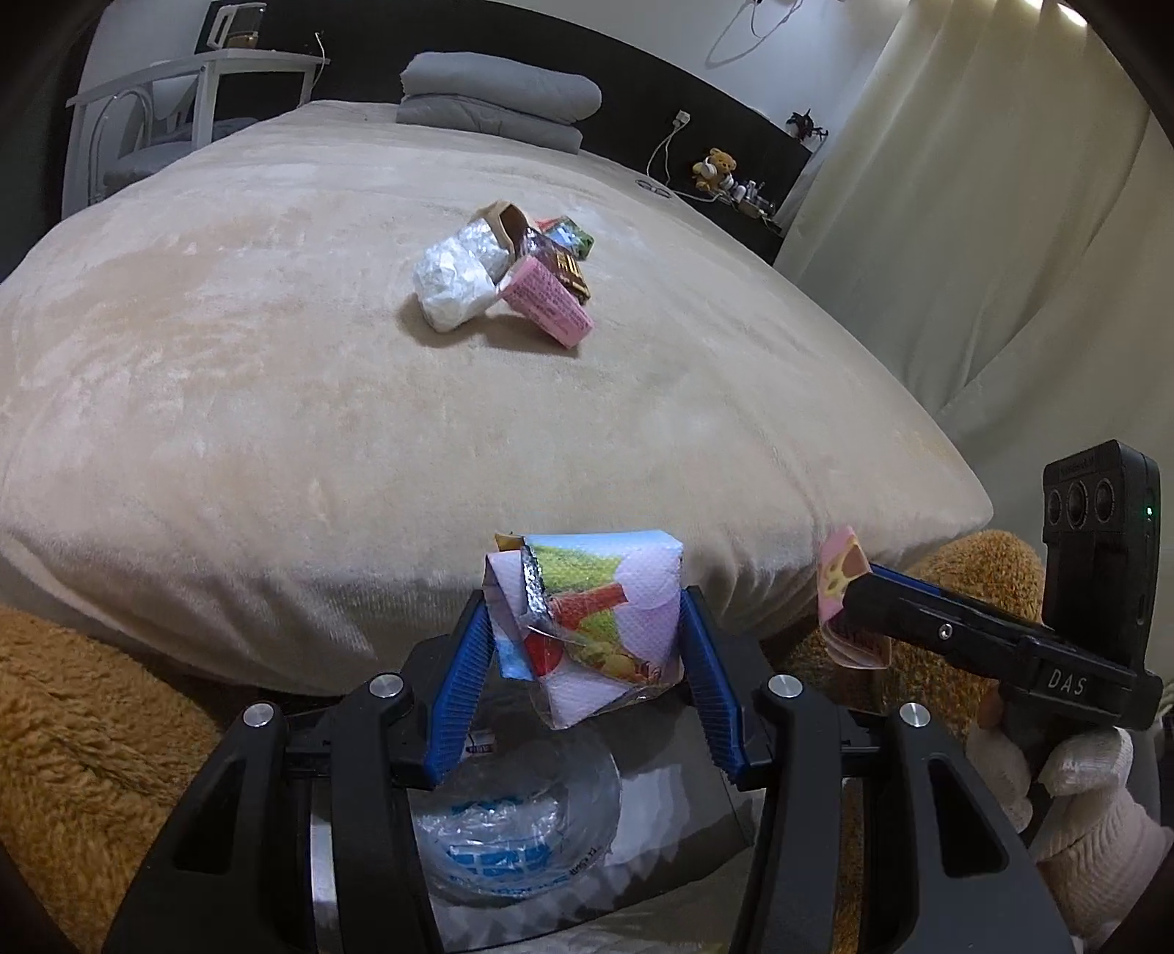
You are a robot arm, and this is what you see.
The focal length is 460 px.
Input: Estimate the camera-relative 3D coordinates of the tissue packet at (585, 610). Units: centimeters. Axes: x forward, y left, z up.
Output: (10.0, 0.1, -2.7)
